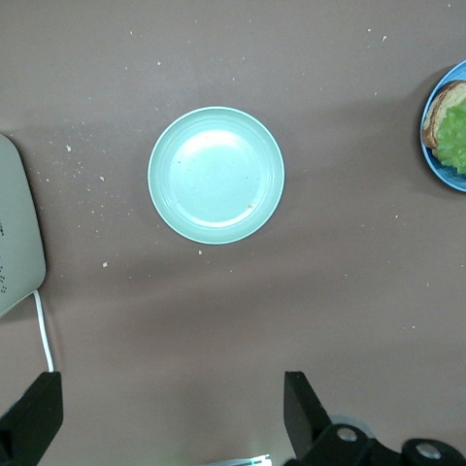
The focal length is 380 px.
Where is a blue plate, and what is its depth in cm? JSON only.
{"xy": [216, 170], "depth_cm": 56.2}
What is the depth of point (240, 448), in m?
0.660
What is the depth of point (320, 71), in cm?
54.2
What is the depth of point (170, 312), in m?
0.609
